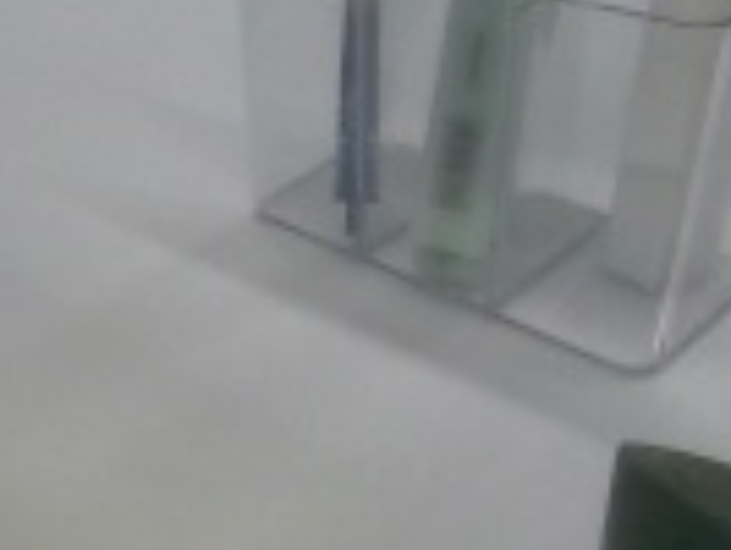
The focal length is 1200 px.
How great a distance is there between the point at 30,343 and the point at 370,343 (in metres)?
0.090

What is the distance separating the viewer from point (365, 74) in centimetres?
30.9

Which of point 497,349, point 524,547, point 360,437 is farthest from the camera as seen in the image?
point 497,349

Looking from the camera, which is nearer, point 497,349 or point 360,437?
point 360,437

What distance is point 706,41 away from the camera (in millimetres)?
254

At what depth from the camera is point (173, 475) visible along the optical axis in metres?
0.271

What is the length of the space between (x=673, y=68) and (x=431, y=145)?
0.209ft

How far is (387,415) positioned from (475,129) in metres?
0.069

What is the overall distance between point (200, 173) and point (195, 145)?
1.7 centimetres

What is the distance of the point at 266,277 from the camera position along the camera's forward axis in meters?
0.338

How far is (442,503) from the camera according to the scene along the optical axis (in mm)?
267

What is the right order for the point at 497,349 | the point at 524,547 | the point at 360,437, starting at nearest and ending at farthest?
the point at 524,547, the point at 360,437, the point at 497,349

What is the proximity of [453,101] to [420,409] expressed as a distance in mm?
72

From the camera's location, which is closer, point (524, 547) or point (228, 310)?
point (524, 547)

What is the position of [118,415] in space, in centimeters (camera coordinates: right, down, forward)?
(-6.0, 3.4, 28.9)

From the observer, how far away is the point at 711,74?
0.257 m

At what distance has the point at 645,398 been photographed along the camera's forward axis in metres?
0.297

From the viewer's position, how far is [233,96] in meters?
0.428

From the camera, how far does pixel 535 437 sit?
285mm

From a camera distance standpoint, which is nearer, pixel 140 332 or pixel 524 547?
pixel 524 547

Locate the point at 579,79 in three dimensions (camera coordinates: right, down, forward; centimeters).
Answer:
(4.2, -4.0, 27.3)

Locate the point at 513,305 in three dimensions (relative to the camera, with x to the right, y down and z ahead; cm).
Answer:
(3.5, 0.8, 31.5)

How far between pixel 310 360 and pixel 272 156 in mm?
68
